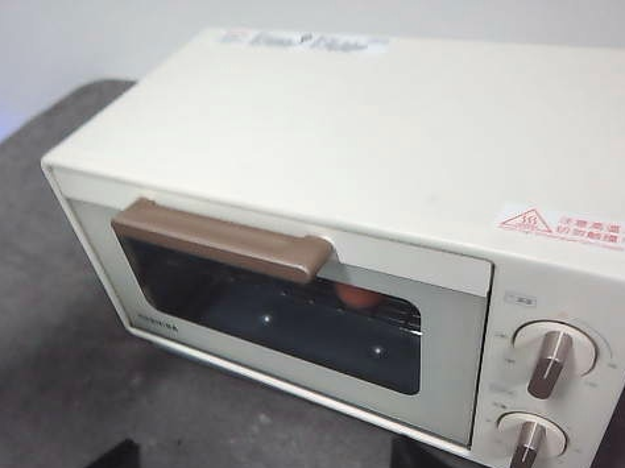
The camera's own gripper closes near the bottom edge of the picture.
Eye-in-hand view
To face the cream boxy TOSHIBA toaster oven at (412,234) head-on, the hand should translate 0.07m right and 0.01m up.
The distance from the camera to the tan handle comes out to 0.32m.
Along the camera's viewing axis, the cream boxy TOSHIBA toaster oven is 0.28m out.
